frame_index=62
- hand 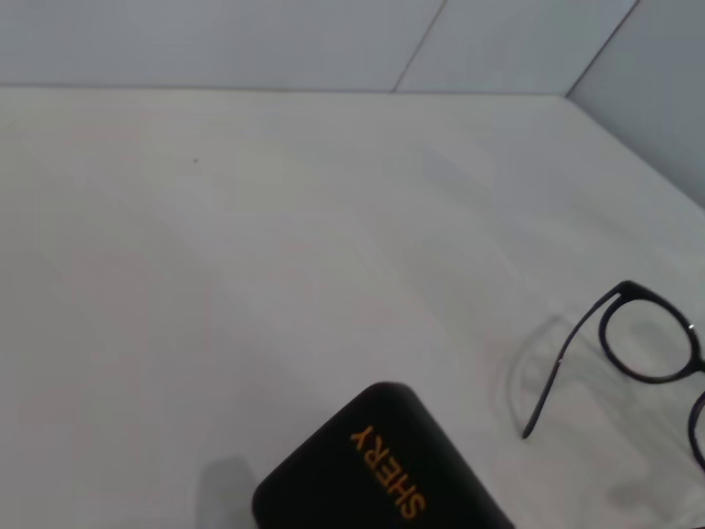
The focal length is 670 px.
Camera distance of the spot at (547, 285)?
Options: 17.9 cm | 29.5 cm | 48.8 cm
48.8 cm
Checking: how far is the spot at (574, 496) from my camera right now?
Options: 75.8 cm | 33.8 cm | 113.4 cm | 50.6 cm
33.8 cm
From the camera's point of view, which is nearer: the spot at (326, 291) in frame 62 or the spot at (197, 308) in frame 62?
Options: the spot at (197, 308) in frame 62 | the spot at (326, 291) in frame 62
the spot at (197, 308) in frame 62
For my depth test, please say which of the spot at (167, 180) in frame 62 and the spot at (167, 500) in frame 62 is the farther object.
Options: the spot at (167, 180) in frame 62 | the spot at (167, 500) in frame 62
the spot at (167, 180) in frame 62
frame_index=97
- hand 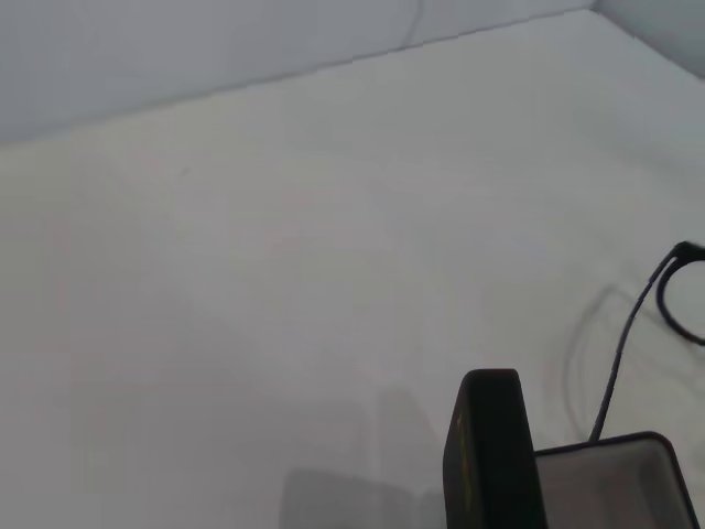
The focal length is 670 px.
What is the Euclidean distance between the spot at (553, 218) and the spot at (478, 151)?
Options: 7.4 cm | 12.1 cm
7.4 cm
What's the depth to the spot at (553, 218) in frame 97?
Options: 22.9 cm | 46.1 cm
46.1 cm
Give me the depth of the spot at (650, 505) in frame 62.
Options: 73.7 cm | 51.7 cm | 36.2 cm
36.2 cm
